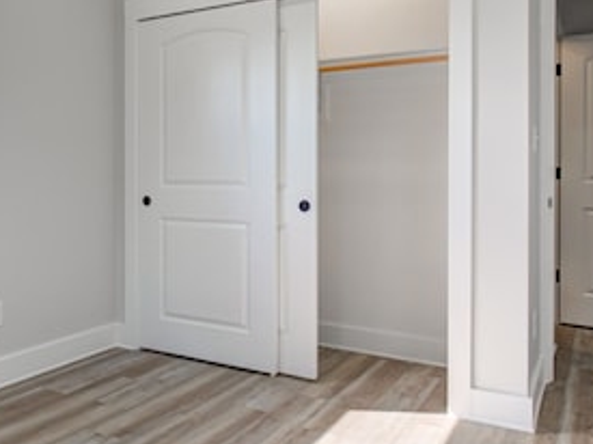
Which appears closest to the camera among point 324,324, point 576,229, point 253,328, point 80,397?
point 80,397

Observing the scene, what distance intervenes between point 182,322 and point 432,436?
1569mm

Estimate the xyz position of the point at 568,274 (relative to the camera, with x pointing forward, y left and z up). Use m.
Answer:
(5.36, -1.88, -0.36)

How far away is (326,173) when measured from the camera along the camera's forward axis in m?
4.39

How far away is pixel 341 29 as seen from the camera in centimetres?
431

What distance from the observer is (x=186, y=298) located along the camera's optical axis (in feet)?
12.9

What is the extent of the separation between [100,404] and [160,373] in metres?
0.57

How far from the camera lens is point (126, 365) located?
373cm

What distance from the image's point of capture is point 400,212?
4.21 meters

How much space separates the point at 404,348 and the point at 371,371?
375 mm

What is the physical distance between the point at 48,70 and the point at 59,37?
22 cm

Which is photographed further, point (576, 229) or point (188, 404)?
point (576, 229)

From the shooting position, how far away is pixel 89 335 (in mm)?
3845

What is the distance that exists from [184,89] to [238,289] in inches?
48.4

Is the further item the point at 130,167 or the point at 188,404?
the point at 130,167

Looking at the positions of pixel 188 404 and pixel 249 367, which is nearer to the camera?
pixel 188 404

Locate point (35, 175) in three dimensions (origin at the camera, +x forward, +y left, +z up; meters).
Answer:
(3.39, 1.44, 0.25)

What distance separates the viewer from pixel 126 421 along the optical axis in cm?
291

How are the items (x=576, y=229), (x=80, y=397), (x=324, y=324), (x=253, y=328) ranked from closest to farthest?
(x=80, y=397) < (x=253, y=328) < (x=324, y=324) < (x=576, y=229)

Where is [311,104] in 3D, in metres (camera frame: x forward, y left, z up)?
(3.60, -0.06, 0.64)

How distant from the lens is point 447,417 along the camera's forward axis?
10.8ft

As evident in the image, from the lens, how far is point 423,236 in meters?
4.16

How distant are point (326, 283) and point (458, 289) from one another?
51.1 inches
